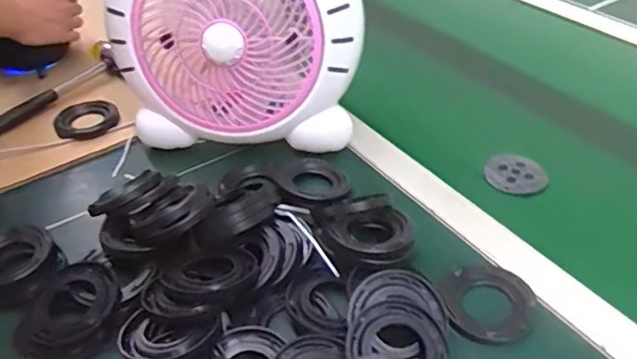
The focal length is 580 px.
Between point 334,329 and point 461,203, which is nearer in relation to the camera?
point 334,329

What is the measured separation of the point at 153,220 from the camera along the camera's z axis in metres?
0.49

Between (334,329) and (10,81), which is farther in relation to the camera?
(10,81)

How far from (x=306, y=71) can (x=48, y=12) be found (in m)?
0.39

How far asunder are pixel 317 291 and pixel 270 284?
4.0cm

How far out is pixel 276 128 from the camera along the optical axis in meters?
0.61

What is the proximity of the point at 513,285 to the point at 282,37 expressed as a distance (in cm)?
30.6

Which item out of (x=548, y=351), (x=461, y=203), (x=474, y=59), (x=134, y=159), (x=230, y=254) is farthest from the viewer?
(x=474, y=59)

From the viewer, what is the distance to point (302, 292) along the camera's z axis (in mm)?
481

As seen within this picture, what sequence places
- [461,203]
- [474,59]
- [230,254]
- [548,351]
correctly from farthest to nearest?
[474,59] > [461,203] > [230,254] > [548,351]

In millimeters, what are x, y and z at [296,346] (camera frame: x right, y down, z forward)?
(-16, 124, 429)

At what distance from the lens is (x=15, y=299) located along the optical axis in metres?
0.49

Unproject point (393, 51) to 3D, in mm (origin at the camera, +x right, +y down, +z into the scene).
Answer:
(102, -174, 799)

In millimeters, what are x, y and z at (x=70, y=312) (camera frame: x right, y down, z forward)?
(-203, 109, 470)

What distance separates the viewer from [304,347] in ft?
1.41

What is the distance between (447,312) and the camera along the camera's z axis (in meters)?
0.46

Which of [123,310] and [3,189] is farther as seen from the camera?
[3,189]

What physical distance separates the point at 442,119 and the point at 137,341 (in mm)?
507

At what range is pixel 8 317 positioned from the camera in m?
0.48

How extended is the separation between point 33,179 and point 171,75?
0.19 m

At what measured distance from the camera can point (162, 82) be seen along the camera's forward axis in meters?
0.60

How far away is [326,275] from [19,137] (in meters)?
0.41

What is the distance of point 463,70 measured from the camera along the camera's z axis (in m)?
0.76
